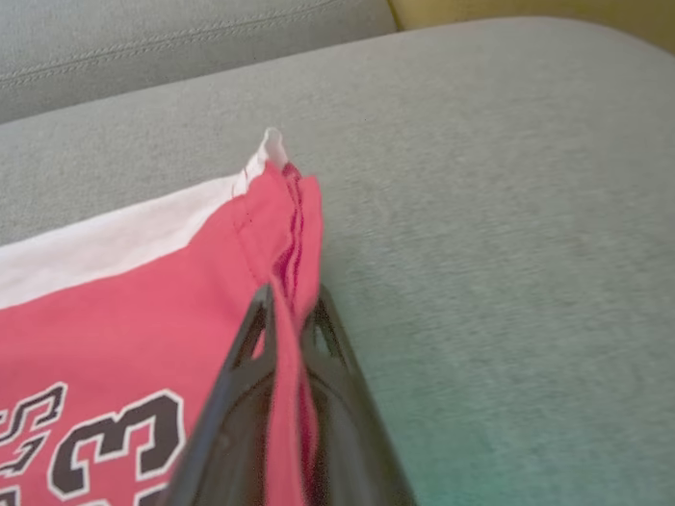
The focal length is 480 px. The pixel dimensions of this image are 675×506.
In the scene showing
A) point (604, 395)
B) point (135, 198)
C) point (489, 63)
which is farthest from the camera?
point (489, 63)

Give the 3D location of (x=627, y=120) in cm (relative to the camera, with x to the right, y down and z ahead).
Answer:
(12.8, -5.9, 22.4)

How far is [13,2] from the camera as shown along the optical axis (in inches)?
15.52

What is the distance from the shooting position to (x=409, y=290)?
0.164 meters

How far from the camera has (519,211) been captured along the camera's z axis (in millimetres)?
187

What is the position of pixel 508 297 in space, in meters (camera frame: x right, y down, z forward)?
(0.056, 0.015, 0.162)

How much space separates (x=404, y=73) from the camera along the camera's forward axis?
26.0 cm

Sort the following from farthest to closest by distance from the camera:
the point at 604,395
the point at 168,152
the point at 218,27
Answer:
the point at 218,27 → the point at 168,152 → the point at 604,395

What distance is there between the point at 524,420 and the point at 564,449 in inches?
0.46

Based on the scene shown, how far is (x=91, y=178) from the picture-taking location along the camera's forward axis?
8.22 inches

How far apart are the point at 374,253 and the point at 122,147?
141 millimetres

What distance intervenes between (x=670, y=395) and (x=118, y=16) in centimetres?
44.0

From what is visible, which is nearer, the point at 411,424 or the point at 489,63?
the point at 411,424

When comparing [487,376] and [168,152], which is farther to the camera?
[168,152]

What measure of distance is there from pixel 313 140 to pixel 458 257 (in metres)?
0.088

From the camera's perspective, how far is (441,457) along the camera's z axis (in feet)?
0.429

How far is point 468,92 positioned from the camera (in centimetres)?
24.3

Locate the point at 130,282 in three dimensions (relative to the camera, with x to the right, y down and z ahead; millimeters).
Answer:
(-62, 9, 136)

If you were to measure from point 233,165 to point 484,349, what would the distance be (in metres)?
0.128

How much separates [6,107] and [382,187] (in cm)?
35.9

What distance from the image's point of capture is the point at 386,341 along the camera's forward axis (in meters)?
0.152

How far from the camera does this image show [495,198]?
7.53 inches

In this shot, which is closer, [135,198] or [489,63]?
[135,198]
